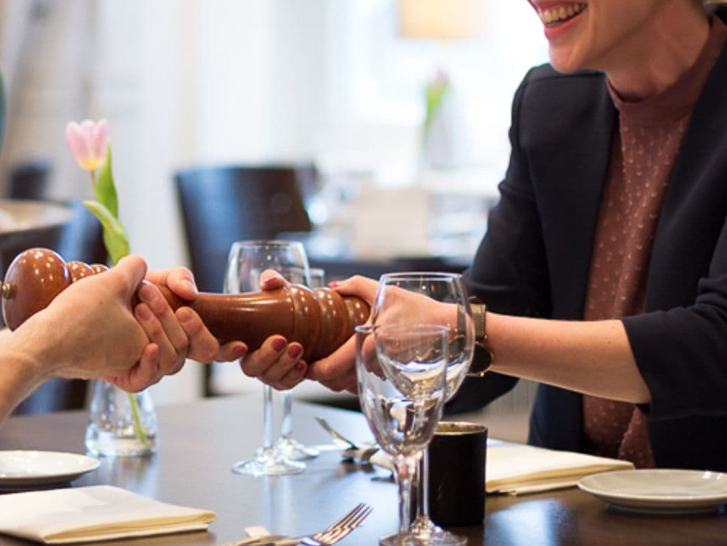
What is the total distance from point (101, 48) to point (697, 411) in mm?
4348

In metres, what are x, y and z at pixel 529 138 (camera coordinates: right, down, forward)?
(0.20, -0.16, 2.09)

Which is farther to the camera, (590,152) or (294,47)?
(294,47)

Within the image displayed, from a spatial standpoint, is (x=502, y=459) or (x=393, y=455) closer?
(x=393, y=455)

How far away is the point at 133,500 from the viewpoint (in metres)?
1.50

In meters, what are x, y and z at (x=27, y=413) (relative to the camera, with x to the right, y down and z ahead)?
(-0.59, 0.25, 3.04)

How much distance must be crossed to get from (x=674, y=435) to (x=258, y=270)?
449 millimetres

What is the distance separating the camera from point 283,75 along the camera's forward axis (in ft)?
18.1

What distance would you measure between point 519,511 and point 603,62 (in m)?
0.62

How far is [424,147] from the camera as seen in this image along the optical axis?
4.66 metres

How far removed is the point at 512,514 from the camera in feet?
4.96

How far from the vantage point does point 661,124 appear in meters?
1.98

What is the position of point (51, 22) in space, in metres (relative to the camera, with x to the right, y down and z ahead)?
(-1.11, -0.89, 6.10)

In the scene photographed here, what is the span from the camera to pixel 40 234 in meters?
2.63

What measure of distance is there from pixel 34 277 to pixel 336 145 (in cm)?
384

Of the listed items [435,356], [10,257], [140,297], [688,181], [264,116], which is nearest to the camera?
[435,356]

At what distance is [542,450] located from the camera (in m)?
1.75

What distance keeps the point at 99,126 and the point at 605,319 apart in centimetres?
61

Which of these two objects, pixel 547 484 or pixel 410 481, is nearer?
pixel 410 481

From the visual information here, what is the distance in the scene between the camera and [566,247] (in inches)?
79.5

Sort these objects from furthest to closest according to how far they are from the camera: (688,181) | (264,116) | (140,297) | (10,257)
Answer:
(264,116) > (10,257) > (688,181) > (140,297)

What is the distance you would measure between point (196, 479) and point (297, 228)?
2.67m
